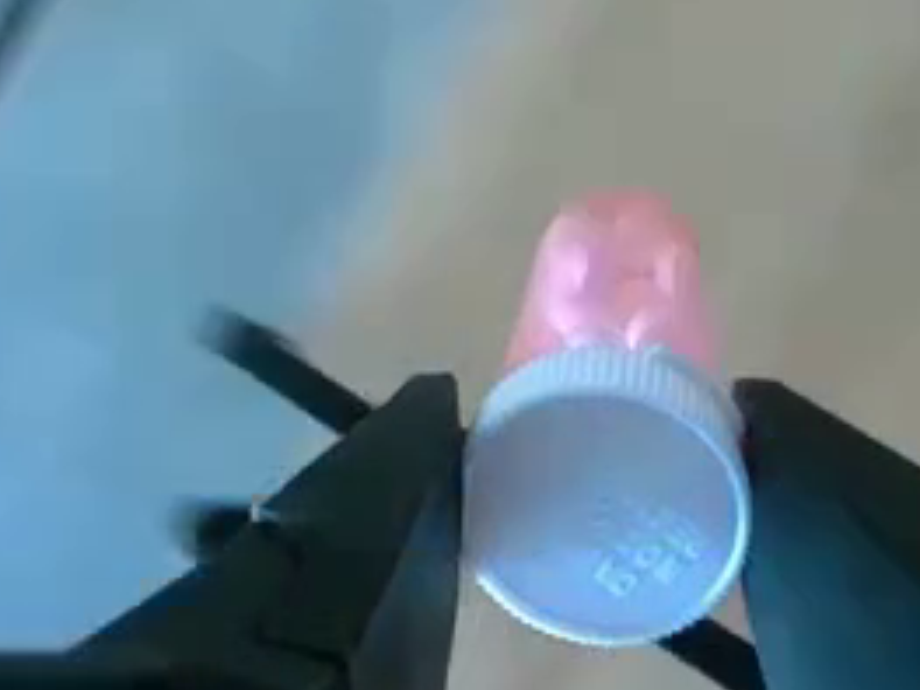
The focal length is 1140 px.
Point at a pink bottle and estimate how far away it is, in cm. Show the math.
Position in the image: (610, 495)
Endpoints: (477, 420), (736, 420)
Apparent size = 736 - 477 = 259 px
True size ≈ 2.1 cm
Depth = focal length · true size / apparent size = 1140 · 2.1 / 259 = 9.2 cm
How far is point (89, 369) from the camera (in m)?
1.517
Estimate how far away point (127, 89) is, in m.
1.627
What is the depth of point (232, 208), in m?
1.508
